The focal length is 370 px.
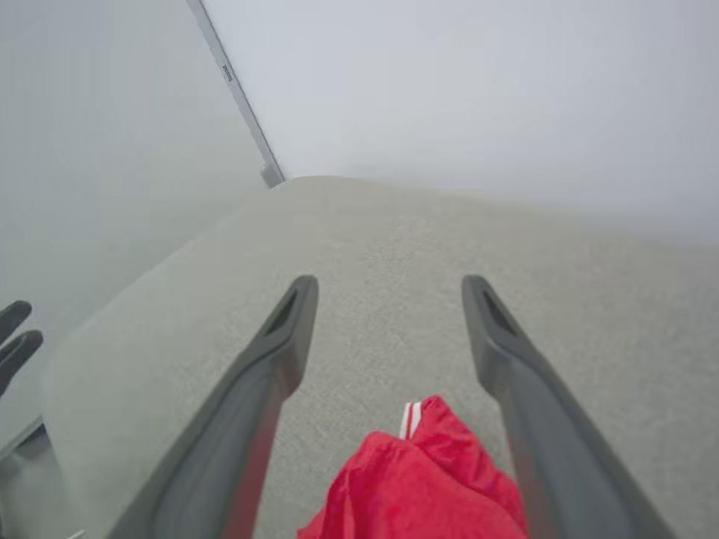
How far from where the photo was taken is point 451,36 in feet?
1.74

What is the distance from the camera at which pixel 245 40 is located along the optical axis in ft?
2.87

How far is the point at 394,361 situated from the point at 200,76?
36.71 inches

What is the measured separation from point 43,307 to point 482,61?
1.03 meters

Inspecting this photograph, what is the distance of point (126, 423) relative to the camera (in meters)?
0.37

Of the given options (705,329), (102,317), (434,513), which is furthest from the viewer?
(102,317)

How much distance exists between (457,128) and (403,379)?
491 millimetres

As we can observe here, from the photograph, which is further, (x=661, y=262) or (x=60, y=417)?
(x=60, y=417)

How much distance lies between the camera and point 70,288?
2.891 ft

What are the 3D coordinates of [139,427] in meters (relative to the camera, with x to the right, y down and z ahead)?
(-0.206, 0.149, 0.356)

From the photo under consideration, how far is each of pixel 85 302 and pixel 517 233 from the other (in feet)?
3.23

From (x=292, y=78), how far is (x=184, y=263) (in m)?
0.52

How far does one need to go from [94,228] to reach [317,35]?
662mm

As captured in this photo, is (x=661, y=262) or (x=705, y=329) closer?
(x=705, y=329)

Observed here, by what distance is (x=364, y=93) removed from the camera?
28.36 inches

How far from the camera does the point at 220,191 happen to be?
106.3cm

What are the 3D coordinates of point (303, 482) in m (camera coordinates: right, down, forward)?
(-0.039, 0.151, 0.262)

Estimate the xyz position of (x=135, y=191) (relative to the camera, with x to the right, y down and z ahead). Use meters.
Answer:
(-0.537, -0.188, 0.910)

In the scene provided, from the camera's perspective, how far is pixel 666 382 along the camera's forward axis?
0.754ft

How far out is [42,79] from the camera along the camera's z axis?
734mm

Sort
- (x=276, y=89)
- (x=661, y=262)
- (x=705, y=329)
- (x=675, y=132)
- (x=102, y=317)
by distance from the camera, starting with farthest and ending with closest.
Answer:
(x=276, y=89) → (x=102, y=317) → (x=675, y=132) → (x=661, y=262) → (x=705, y=329)

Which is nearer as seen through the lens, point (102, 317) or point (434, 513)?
point (434, 513)

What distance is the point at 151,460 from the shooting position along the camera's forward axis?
0.32 meters
